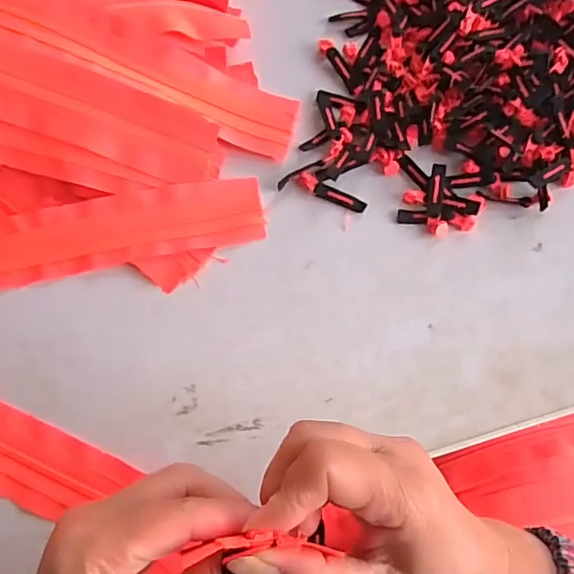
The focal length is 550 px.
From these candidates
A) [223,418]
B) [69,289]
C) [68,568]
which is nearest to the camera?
[68,568]

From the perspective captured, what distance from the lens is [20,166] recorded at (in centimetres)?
48.5

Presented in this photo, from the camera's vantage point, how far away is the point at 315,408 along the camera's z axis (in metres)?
0.423

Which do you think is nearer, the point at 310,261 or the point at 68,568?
the point at 68,568

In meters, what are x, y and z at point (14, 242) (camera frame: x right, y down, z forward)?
(-0.235, -0.036, 0.496)

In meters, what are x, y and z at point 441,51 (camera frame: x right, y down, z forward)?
(0.139, -0.206, 0.505)

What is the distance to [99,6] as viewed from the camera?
506 millimetres

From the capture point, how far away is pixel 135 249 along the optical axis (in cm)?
48.0

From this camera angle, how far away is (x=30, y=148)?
0.478 meters

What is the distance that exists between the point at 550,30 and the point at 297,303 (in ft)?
1.120

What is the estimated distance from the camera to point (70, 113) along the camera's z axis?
0.474 meters

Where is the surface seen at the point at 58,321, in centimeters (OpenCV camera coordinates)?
(-19.1, 3.2, 47.1)

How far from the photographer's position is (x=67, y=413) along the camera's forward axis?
44.4cm

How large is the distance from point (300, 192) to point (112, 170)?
6.30 inches

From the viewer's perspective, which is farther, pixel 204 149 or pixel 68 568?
pixel 204 149

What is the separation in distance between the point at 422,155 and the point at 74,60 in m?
0.299

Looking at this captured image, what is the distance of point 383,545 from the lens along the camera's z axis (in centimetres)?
20.7

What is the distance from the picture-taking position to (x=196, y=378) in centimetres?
44.2

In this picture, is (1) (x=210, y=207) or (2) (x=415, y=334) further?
(1) (x=210, y=207)

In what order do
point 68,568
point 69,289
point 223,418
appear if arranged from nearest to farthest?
point 68,568
point 223,418
point 69,289

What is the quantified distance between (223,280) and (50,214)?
16.2 cm

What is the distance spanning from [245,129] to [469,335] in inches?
10.32

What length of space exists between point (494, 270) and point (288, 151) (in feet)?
0.679
